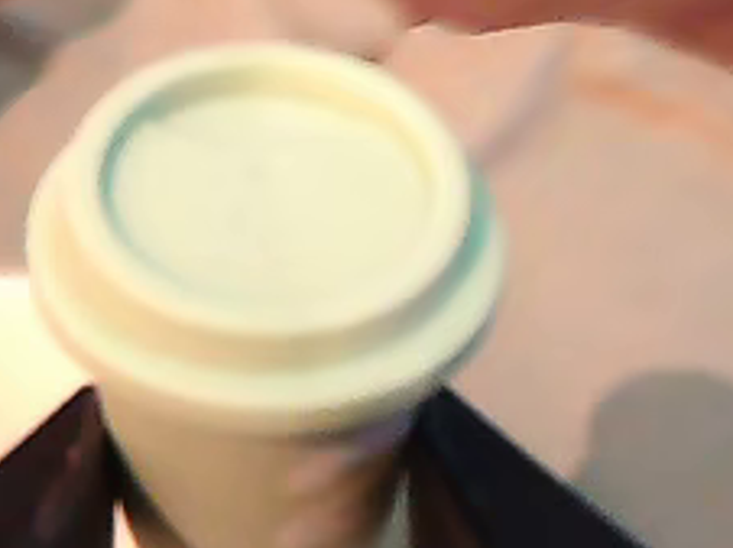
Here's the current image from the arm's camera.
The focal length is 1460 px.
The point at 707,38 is 0.0 inches above the table.
